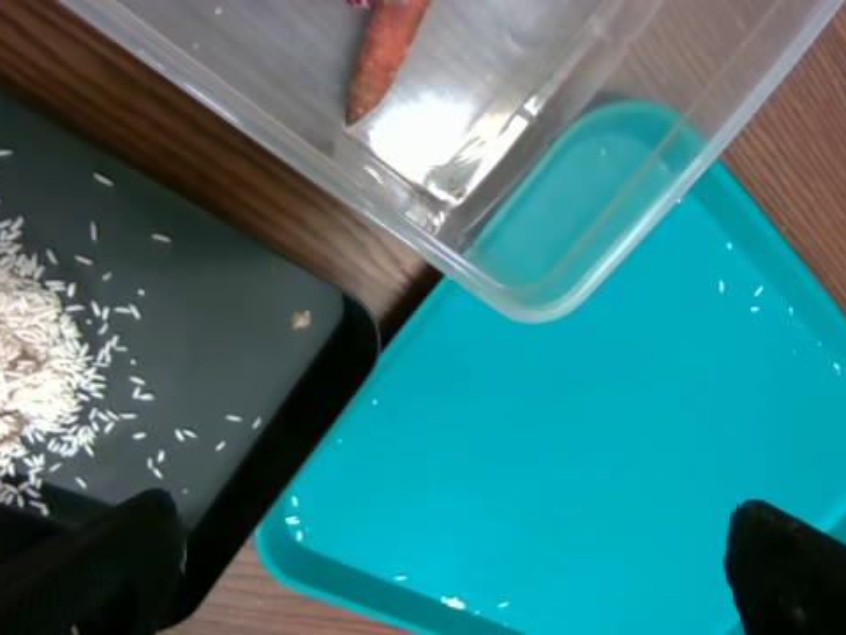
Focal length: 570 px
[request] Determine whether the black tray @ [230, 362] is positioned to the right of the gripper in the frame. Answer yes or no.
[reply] No
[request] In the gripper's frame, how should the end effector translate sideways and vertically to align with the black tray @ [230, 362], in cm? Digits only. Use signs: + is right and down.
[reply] -10.1, 5.7
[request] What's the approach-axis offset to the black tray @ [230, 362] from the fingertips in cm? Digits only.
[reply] 15.0
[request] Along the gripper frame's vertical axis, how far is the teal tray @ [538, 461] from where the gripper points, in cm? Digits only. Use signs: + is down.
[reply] 14.7
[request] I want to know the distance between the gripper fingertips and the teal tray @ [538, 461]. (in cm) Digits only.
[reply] 24.6
